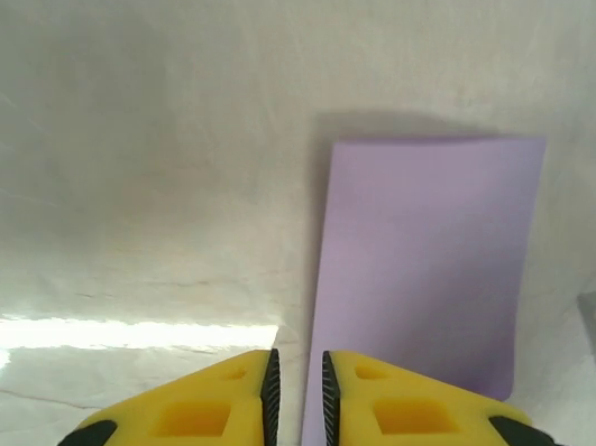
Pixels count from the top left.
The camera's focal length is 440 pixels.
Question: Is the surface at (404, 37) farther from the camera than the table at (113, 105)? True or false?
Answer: True

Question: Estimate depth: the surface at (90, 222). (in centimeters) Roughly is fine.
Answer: Around 11 cm.

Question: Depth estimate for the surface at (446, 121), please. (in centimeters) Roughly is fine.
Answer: It's about 15 cm away.

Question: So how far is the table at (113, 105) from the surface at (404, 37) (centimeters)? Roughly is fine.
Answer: About 9 cm apart.

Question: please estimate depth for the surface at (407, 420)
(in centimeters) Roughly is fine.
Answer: Depth: 7 cm.

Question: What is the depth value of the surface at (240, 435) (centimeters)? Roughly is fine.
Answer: Maybe 6 cm.

